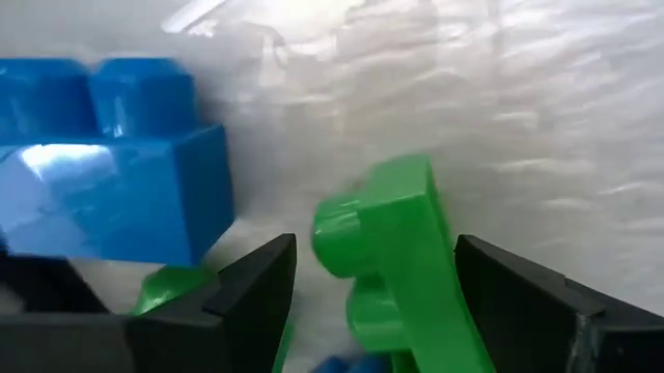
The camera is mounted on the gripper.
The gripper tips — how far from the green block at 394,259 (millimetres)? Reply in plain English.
The fingertips are 26 millimeters from the green block at 394,259.
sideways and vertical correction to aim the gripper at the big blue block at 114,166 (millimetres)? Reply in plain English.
66 millimeters left and 32 millimeters up, then it's aligned.
